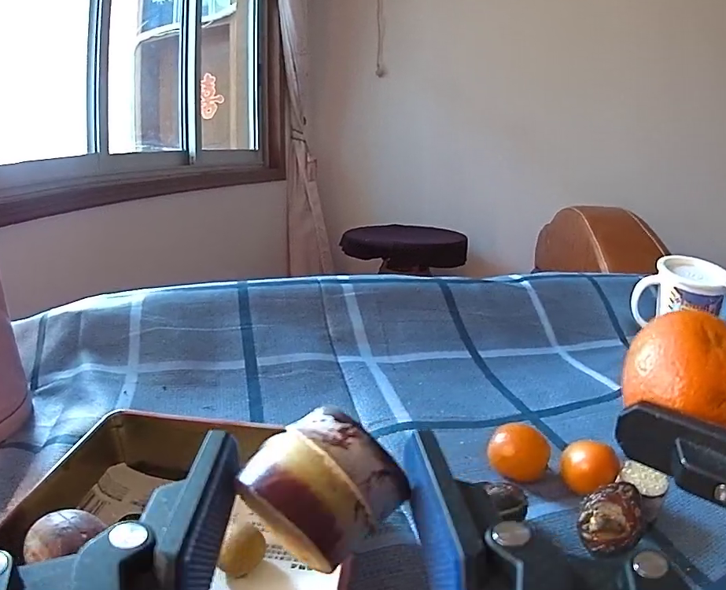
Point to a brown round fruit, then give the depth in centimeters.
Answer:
[62,534], 14.4 centimeters

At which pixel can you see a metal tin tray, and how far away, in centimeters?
(113, 432), 24.6 centimeters

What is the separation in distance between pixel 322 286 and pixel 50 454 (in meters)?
0.296

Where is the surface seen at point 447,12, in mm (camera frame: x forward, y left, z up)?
(2261, -482, 1523)

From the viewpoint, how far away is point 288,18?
207.2 centimetres

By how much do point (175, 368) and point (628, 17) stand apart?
108.97 inches

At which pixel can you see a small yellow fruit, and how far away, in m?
(243, 550), 0.190 m

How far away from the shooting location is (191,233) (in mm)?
1723

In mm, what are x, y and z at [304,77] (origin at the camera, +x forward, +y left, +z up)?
(2284, 283, 1119)

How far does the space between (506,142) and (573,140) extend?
0.365 meters

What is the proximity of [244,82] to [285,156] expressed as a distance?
1.445 feet

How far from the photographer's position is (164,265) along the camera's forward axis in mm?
1581

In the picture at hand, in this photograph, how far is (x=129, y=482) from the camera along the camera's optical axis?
24.6 cm

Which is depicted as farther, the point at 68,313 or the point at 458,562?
the point at 68,313

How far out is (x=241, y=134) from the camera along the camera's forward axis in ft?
7.310

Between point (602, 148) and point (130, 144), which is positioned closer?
point (130, 144)

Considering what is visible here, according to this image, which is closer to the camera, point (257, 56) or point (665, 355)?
point (665, 355)

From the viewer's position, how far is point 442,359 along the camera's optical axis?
1.419 ft

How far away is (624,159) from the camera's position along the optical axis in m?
2.214

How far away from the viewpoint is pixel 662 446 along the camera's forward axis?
106 mm
